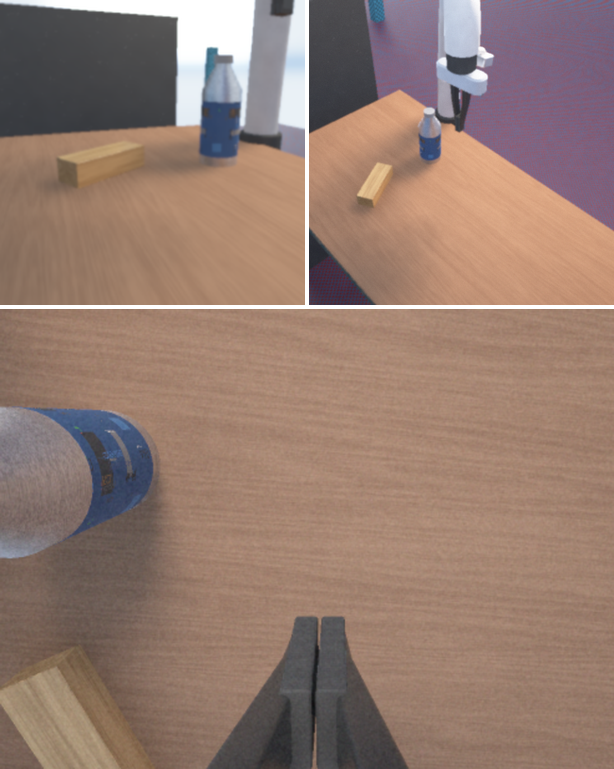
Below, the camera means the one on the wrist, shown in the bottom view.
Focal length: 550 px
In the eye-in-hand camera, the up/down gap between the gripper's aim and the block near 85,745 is 14.0cm down.
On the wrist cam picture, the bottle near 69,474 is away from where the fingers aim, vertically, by 4.2cm up.
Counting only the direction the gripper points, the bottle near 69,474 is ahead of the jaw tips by 8.1cm.
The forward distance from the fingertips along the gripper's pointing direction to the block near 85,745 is 16.7cm.
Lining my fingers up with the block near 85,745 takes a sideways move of 15.8cm left.
